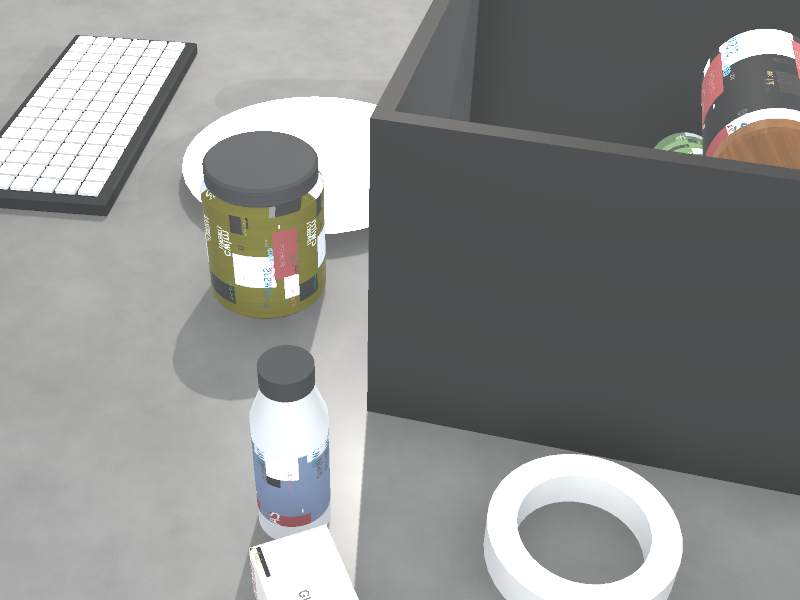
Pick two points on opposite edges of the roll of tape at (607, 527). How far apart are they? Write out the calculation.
Real span ≈ 11.0 cm
Opposite edges: (486, 527), (679, 527)
Span in pixels = 679 - 486 = 193 px
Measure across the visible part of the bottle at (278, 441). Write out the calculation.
Real span ≈ 4.1 cm
Opposite edges: (252, 444), (328, 437)
Span in pixels = √((328 - 252)² + (444 - 437)²) = 76 px
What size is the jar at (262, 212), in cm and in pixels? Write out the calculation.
Real span ≈ 13.4 cm
Opposite edges: (260, 131), (266, 318)
Span in pixels = √((266 - 260)² + (318 - 131)²) = 187 px
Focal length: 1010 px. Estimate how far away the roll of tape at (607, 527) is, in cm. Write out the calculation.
Depth = focal length × real span / span in pixels = 1010 × 11.0 / 193 = 57.6 cm
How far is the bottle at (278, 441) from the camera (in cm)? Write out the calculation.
Depth = focal length × real span / span in pixels = 1010 × 4.1 / 76 = 54.5 cm
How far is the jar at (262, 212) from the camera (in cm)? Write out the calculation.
Depth = focal length × real span / span in pixels = 1010 × 13.4 / 187 = 72.4 cm
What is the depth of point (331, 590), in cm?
51.6
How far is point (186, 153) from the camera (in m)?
0.879
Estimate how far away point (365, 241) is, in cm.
81.7
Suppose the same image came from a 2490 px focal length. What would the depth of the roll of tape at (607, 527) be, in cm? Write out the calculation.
Depth = focal length × real span / span in pixels = 2490 × 11.0 / 193 = 141.9 cm
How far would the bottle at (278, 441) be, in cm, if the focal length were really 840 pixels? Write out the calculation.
Depth = focal length × real span / span in pixels = 840 × 4.1 / 76 = 45.3 cm
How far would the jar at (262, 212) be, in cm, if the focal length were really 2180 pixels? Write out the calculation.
Depth = focal length × real span / span in pixels = 2180 × 13.4 / 187 = 156.2 cm
